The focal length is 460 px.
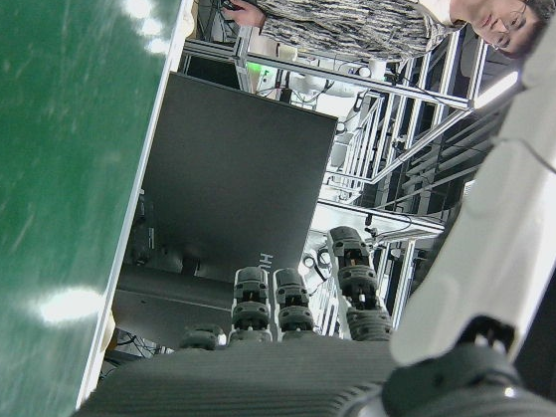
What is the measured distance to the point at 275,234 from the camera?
62.7 cm

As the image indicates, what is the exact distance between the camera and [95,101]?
0.199 metres

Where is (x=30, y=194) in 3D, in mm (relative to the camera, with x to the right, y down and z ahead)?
(-85, -5, 156)

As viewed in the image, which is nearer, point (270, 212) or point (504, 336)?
point (504, 336)

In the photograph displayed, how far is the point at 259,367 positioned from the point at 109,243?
0.193m

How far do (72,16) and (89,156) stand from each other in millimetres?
63

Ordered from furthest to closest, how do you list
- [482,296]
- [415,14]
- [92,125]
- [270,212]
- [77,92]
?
[415,14] > [270,212] > [92,125] > [77,92] > [482,296]

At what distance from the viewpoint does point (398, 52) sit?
1.710 metres

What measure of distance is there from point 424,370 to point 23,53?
136 mm

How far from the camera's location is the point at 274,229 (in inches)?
24.52

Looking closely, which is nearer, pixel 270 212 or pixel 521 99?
pixel 521 99

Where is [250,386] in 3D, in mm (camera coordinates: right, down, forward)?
(-6, 37, 95)

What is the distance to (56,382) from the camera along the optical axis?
0.232 metres

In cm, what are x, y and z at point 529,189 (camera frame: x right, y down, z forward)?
(4.3, -0.3, 8.0)

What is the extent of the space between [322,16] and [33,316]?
5.098 ft

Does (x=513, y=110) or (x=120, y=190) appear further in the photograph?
(x=120, y=190)

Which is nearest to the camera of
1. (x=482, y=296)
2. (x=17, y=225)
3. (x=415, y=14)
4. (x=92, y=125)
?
(x=482, y=296)

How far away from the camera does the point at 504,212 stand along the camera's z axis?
0.266 feet

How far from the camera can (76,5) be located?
0.163 m

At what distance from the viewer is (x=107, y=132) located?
0.221 m

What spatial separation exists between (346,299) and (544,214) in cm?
13.6

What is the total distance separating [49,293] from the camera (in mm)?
195
